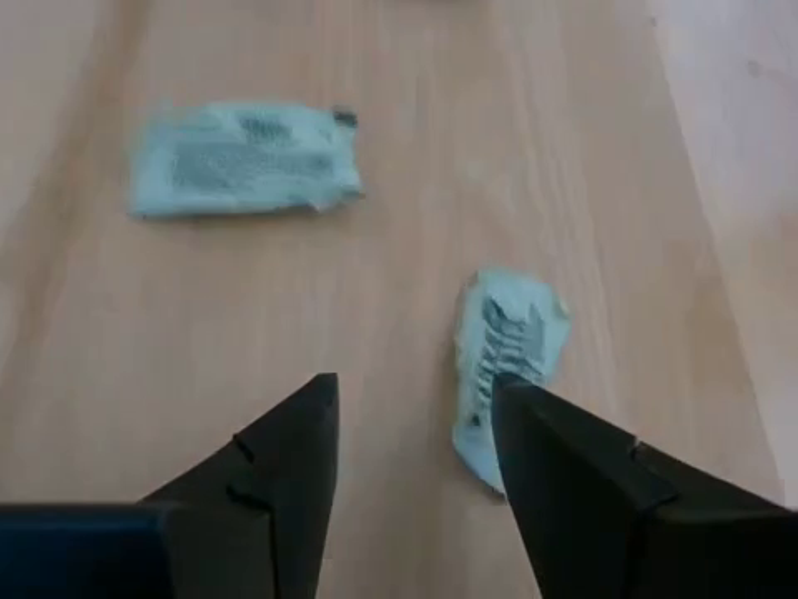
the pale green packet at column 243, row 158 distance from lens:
0.132 metres
